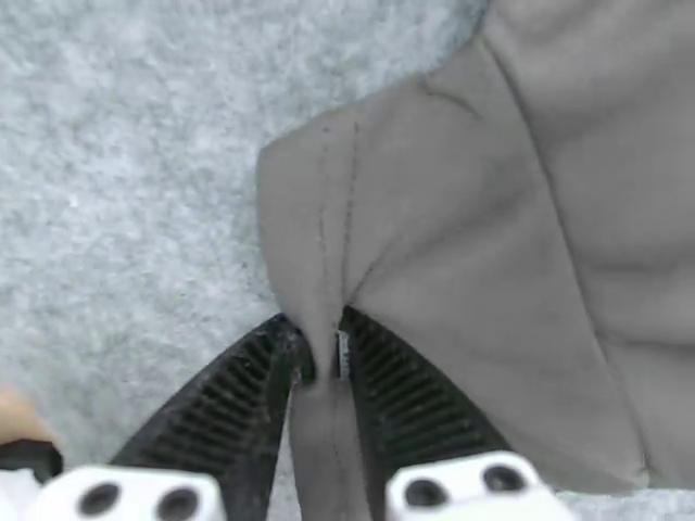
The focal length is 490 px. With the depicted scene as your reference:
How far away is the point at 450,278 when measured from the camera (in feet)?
0.397

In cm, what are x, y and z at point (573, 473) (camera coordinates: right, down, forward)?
(6.7, 6.3, 14.2)

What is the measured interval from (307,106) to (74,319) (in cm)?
7.2

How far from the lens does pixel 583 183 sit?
113mm

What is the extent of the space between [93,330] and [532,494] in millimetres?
98

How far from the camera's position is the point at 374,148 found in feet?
0.348

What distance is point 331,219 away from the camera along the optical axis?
0.111m

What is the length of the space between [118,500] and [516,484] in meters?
0.059

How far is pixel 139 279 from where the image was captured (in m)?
0.112

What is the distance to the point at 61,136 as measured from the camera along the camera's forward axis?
0.096 metres

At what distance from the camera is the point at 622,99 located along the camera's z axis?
10.4 centimetres

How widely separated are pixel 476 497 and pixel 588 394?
0.266 feet

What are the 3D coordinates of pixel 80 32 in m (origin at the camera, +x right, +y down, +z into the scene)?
(-0.047, -0.040, 0.089)

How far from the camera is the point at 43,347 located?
0.116 metres

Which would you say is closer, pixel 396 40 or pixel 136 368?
pixel 396 40

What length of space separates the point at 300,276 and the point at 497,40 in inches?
2.51

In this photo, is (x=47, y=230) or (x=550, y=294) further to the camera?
(x=550, y=294)

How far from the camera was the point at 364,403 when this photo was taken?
96mm

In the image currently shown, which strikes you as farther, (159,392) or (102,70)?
(159,392)

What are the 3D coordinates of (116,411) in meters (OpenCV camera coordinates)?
(-0.058, 0.040, 0.127)

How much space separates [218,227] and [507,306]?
0.074 metres
